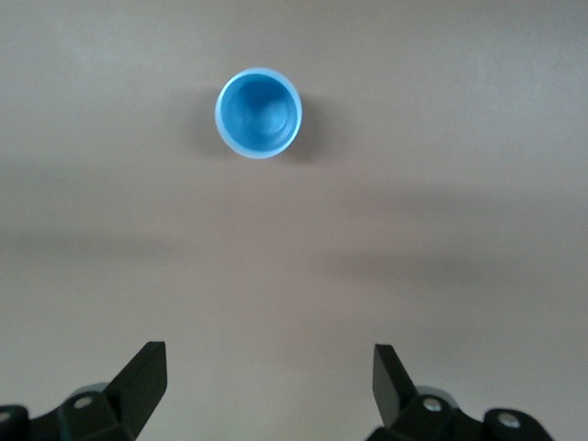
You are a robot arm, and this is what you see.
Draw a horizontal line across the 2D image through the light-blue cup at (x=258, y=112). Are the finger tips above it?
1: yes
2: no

2

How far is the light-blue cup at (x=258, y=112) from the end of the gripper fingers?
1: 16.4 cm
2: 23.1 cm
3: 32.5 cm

3

